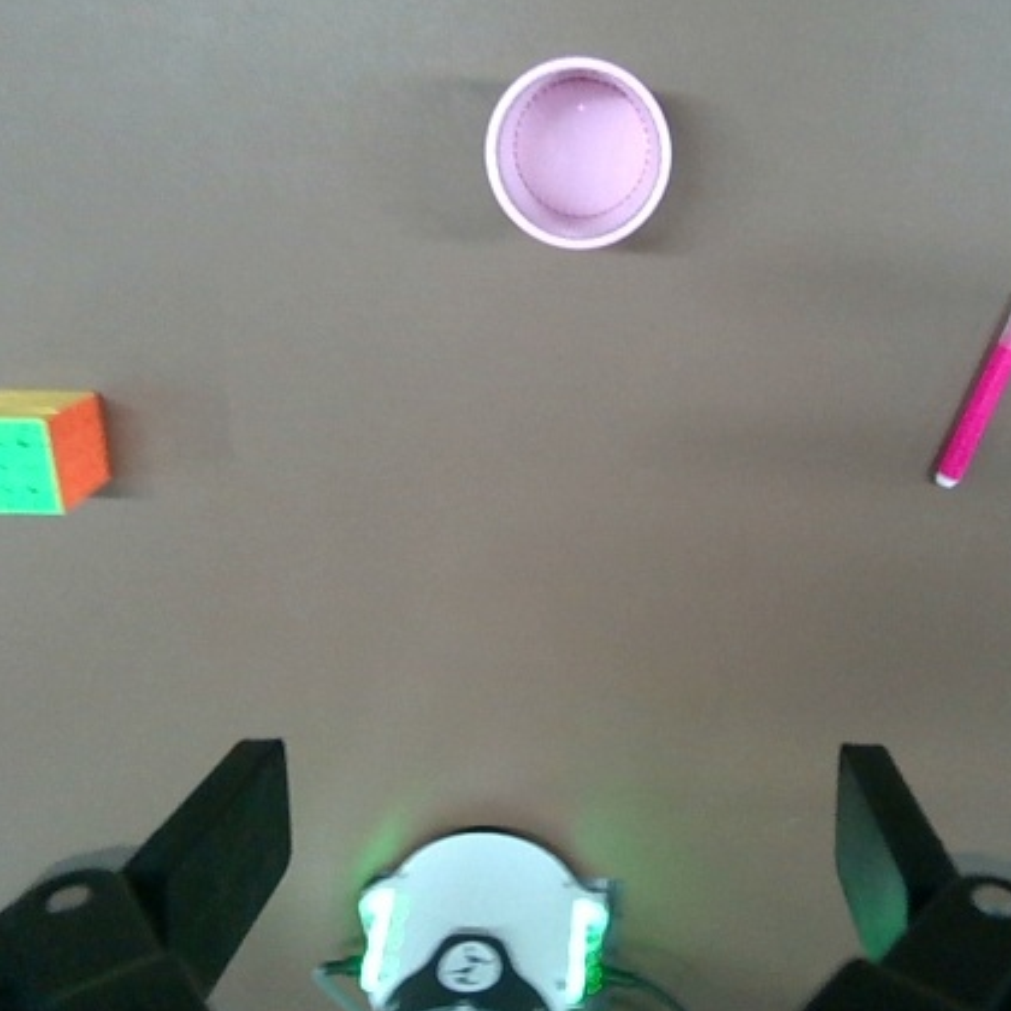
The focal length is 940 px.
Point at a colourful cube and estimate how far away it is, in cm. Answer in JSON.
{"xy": [25, 453], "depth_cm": 54.0}
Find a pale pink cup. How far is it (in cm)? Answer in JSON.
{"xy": [578, 152], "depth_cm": 53.7}
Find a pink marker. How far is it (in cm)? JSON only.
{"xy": [985, 391], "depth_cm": 59.3}
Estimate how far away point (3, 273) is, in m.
0.56
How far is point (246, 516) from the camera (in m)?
0.62
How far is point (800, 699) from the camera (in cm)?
67.6
